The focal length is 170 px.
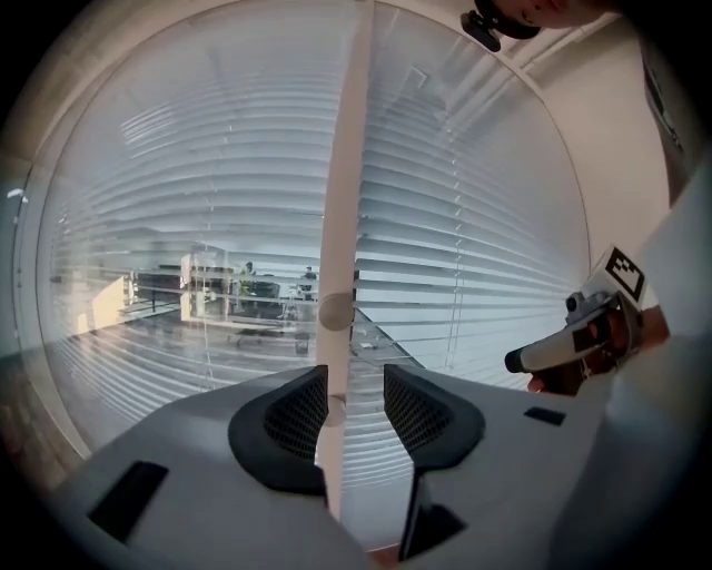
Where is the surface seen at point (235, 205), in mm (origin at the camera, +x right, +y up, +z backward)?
(-126, 82, -142)

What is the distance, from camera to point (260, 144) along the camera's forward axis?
14.2 centimetres

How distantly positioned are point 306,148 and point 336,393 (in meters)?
0.259

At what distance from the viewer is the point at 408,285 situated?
0.195 m

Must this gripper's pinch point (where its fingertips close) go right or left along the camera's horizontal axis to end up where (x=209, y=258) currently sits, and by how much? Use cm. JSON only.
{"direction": "left", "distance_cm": 16.1}

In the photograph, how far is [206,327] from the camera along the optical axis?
0.142m

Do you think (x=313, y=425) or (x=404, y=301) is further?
(x=404, y=301)

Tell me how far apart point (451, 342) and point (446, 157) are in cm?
27.7

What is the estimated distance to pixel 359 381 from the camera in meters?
0.181

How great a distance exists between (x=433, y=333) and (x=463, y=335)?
0.058 metres

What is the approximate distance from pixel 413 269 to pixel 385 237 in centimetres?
5.1

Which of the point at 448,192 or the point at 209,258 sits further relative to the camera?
the point at 448,192

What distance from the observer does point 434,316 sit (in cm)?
20.4

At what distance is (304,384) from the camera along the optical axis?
0.076 m

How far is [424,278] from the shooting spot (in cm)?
20.0

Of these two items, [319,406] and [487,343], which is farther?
[487,343]

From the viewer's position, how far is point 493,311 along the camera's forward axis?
23.1 cm

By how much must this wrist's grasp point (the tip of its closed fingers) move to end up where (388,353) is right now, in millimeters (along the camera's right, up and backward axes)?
(29, -29, -80)

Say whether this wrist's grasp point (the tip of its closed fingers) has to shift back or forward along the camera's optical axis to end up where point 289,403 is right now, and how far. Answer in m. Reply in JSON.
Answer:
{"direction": "back", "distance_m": 0.045}

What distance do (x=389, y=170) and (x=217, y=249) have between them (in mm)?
217

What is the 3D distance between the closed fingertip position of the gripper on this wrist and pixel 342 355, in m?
0.041

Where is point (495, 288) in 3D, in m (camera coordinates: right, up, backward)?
(0.226, -0.007, -0.231)

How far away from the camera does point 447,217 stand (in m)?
0.206

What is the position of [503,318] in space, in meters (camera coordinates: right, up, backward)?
(0.256, -0.061, -0.238)

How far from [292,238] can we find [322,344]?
0.348 ft

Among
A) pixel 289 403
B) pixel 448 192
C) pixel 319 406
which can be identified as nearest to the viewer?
pixel 289 403

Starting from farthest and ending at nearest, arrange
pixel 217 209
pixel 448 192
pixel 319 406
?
pixel 448 192, pixel 217 209, pixel 319 406
